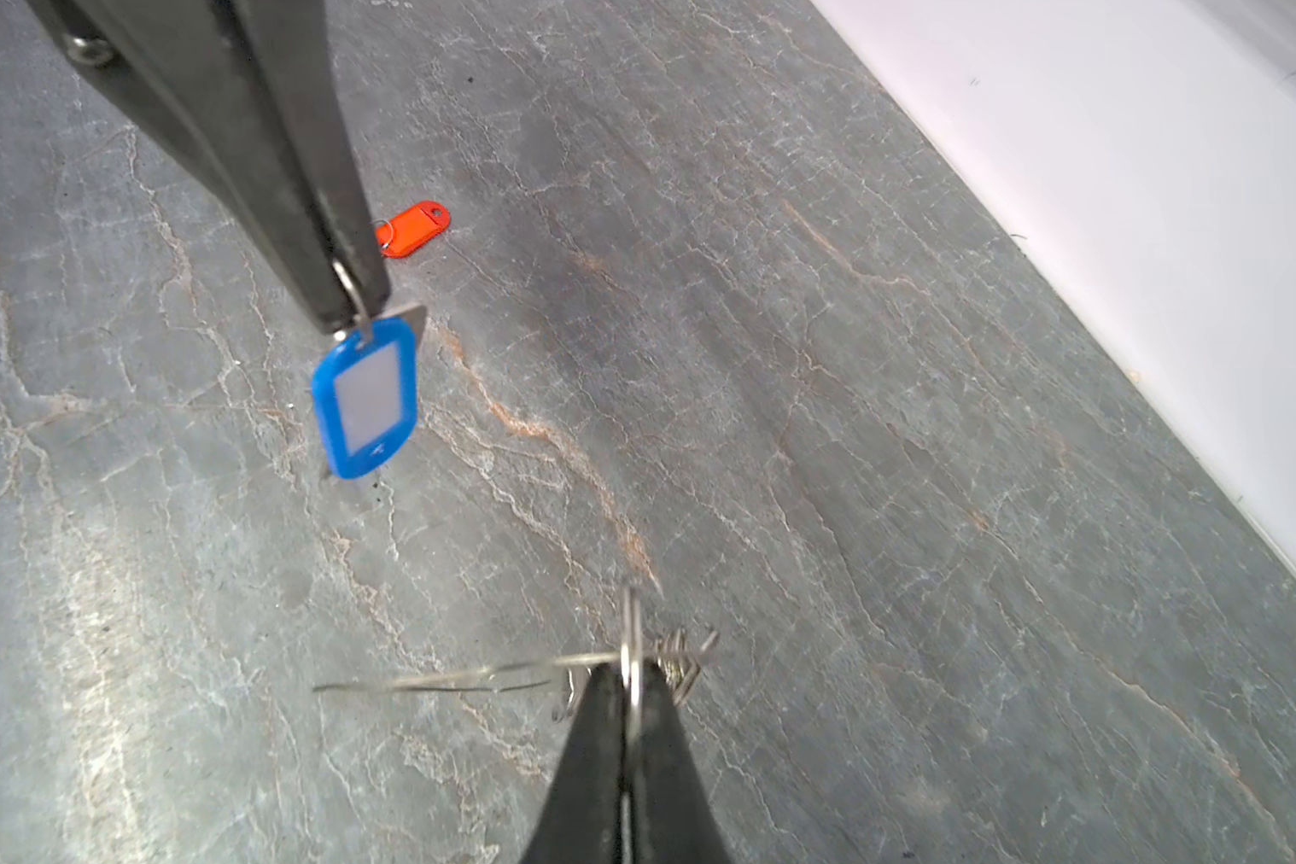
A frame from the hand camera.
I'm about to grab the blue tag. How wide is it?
2.2 cm.
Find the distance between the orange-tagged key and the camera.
33.5 cm.
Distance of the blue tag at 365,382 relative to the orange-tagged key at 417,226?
24.6 cm.
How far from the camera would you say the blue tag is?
11.2 cm.
